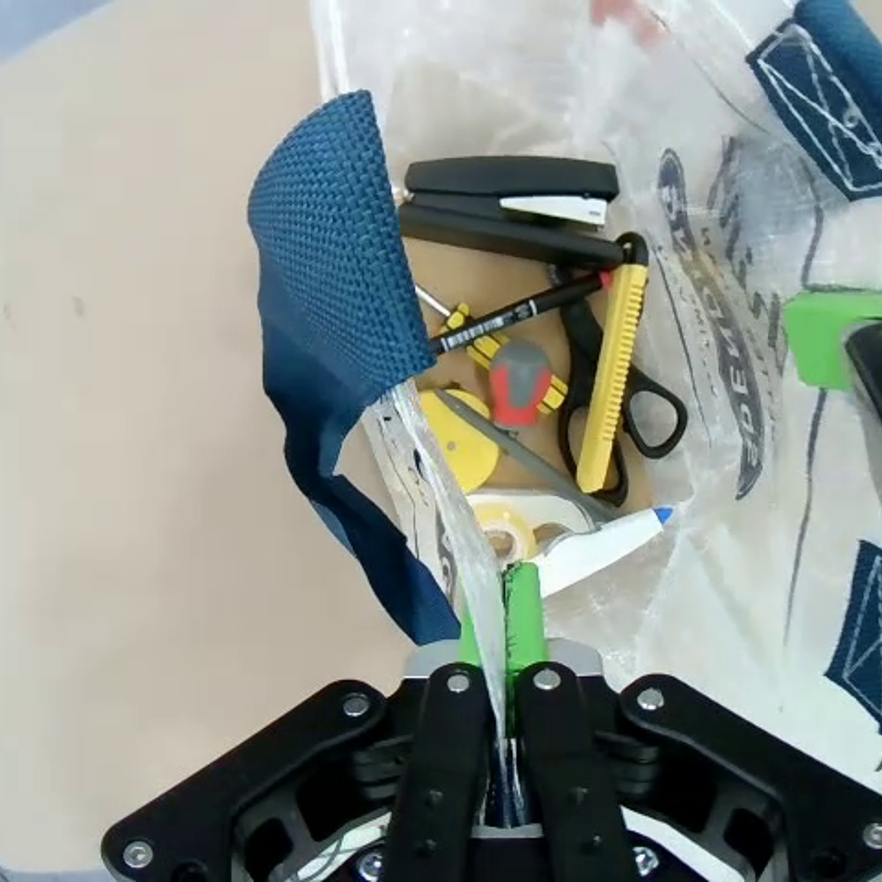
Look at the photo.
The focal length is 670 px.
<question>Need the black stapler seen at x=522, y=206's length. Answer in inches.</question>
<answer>4.4 inches</answer>
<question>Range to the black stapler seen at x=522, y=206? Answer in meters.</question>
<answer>0.348 meters</answer>
